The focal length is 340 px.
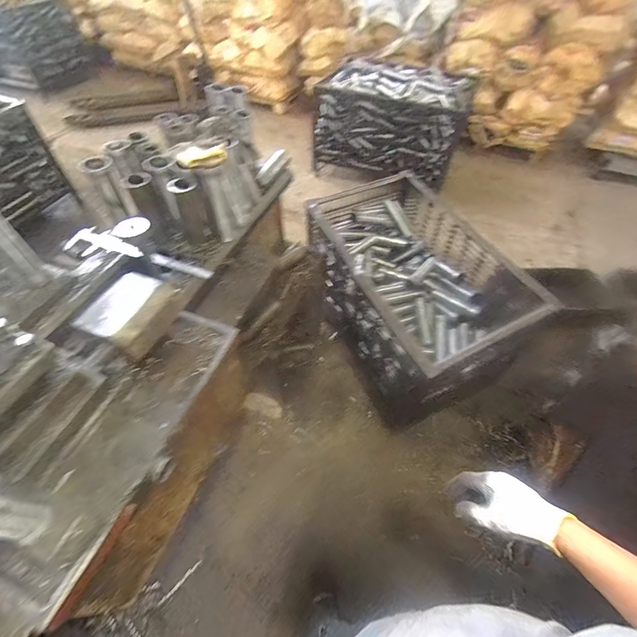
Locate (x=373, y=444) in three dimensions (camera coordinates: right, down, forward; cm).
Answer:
(22.4, 51.2, 136.3)

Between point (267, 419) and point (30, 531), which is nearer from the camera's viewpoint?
point (30, 531)

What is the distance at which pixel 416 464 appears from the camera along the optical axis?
4.438 feet

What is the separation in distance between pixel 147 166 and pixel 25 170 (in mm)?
1764

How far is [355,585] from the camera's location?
1.183 m

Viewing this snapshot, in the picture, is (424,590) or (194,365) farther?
(424,590)

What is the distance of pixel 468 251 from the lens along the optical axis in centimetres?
126.8

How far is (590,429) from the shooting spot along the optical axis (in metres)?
1.343

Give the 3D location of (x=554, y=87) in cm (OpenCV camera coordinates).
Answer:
(147.3, -144.3, 209.8)

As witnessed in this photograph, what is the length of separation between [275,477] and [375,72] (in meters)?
2.410

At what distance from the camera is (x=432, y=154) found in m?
2.066

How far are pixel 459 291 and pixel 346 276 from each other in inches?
18.89

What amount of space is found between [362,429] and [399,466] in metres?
0.202

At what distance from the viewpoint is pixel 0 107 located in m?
1.678

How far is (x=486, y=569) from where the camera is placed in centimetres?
108.1

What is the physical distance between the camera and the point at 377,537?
1238mm

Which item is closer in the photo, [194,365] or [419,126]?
[194,365]

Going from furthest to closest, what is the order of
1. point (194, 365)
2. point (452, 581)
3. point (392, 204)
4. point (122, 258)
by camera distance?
point (392, 204) → point (452, 581) → point (122, 258) → point (194, 365)

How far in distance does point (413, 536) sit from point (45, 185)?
2606 millimetres

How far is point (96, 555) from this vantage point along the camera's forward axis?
0.453 meters

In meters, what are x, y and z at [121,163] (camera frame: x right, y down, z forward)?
(-0.462, -0.362, 0.786)

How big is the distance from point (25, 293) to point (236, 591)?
1120mm

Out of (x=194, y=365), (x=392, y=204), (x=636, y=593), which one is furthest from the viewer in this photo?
(x=392, y=204)
